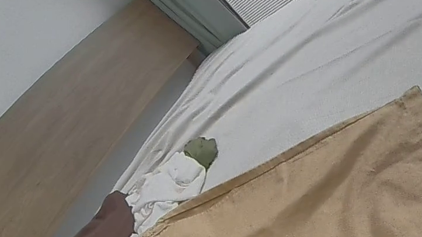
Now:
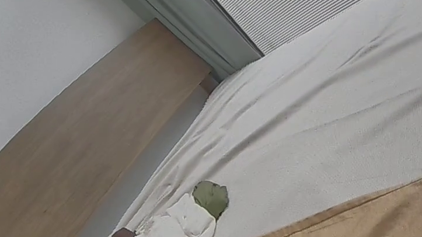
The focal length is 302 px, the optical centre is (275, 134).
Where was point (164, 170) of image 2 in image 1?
[155, 139]
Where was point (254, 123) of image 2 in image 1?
[241, 84]
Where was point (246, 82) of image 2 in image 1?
[233, 51]
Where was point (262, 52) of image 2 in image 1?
[248, 25]
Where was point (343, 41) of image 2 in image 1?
[326, 4]
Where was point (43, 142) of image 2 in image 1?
[34, 116]
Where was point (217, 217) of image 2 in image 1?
[207, 166]
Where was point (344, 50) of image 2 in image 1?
[326, 12]
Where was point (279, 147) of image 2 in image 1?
[265, 99]
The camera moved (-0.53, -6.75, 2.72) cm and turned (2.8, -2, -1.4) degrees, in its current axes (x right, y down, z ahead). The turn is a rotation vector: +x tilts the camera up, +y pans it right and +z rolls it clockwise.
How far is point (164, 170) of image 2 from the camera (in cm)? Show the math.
Same point in image 1: (155, 139)
Lens distortion: too large to triangulate
Estimated depth ≈ 103.0 cm
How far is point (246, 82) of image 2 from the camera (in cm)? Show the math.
Same point in image 1: (233, 51)
Lens distortion: small
Without the rotation = (233, 51) rotated by (-2.8, 2, 1.4) degrees = (246, 66)
Disparity in y = 66 − 82 = -16 px
Pixels from centre = 66 − 134 = -68 px
Depth = (focal length × move down − pixels from centre × move ahead) / disparity = (302 × (-6.75) − (-68) × 2.72) / (-16) = (-2038.5 − (-184.96)) / (-16) = -1853.54 / (-16) = 115.8 cm
